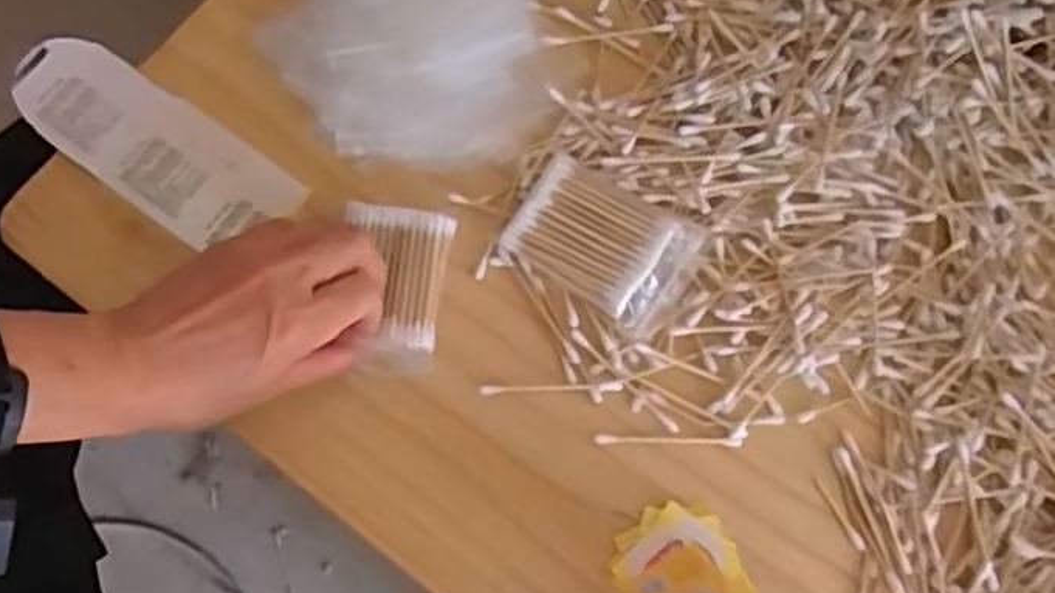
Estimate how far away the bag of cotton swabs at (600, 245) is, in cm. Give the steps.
Edge pixels: (525, 197), (680, 294)
Actual span ≈ 9.5 cm
Apparent span = sqrt((680 - 525)^2 + (294 - 197)^2) = 183 px
Focal length ≈ 940 px
Distance from the camera = focal length * actual span / apparent span = 940 * 9.5 / 183 = 48.8 cm
